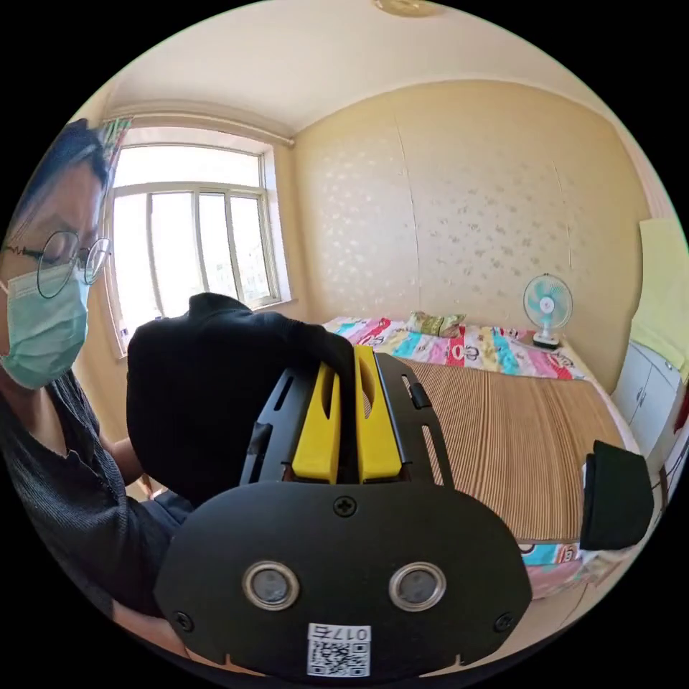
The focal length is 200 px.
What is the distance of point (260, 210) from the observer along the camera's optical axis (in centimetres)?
212.5

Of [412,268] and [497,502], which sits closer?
[497,502]

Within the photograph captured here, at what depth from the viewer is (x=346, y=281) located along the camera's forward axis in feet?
7.553

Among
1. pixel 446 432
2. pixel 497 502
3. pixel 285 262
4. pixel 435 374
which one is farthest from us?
pixel 285 262

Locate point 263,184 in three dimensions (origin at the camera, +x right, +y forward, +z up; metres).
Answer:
(-1.093, 2.004, 2.220)

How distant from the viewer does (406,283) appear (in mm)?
1925

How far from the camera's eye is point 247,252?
213.9 centimetres

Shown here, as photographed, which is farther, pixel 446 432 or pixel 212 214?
pixel 212 214

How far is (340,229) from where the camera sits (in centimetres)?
207.6

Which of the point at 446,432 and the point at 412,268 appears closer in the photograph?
the point at 446,432

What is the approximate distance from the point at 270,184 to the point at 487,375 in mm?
3082

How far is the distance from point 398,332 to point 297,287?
4.864 feet

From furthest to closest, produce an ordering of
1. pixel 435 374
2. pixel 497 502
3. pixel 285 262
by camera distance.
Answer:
pixel 285 262
pixel 435 374
pixel 497 502

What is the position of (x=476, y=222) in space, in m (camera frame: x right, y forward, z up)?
(1.151, 1.346, 1.141)

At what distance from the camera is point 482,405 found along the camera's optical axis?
0.775 meters

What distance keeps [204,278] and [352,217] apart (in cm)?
171.2

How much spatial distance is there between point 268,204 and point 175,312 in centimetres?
176.4

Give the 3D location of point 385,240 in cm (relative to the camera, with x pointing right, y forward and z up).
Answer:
(40.6, 185.7, 114.2)

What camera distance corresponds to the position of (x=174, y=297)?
59.51 inches

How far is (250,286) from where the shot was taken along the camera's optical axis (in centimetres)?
224.7

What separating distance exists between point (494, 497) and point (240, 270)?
276.7 cm

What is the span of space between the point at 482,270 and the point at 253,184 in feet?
9.392

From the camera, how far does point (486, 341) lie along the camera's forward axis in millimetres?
1372
